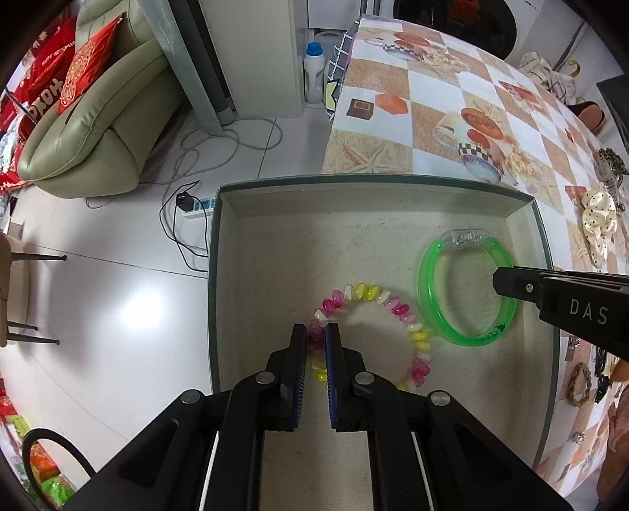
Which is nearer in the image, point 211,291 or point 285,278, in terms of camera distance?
point 211,291

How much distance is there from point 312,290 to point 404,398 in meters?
0.081

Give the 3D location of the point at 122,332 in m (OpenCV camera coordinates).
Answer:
(-0.749, 0.245, 0.686)

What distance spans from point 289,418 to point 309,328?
0.066 m

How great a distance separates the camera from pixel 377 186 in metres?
0.123

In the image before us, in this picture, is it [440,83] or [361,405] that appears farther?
[440,83]

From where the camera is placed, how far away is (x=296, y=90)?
71.4cm

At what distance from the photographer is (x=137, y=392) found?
0.641m

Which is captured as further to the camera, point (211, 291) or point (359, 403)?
point (211, 291)

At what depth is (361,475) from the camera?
113 mm

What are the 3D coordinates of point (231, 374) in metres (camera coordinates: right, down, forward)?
(-0.046, 0.057, 0.117)

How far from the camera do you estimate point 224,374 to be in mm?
109

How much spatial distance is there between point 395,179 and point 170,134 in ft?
3.845

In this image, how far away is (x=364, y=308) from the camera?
13.4cm

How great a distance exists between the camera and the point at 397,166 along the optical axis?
0.526 ft

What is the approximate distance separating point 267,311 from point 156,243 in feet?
2.771

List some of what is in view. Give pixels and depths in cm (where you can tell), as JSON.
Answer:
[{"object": "power strip", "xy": [197, 206], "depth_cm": 74.0}, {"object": "green sofa", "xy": [91, 130]}, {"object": "shallow beige box", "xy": [275, 252], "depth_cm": 14.2}, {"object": "bangle", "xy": [429, 283]}, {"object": "braided brown bracelet", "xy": [580, 383]}]

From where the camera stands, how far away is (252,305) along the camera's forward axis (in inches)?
5.36
